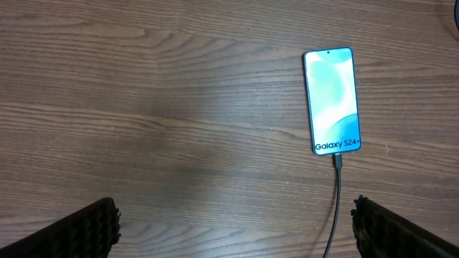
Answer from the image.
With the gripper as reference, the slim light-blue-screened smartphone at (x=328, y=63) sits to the right.
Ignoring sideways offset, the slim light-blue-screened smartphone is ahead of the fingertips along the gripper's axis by 0.28 meters.
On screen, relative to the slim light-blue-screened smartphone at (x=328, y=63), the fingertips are lower.
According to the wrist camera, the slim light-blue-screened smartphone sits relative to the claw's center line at 0.01 meters up.
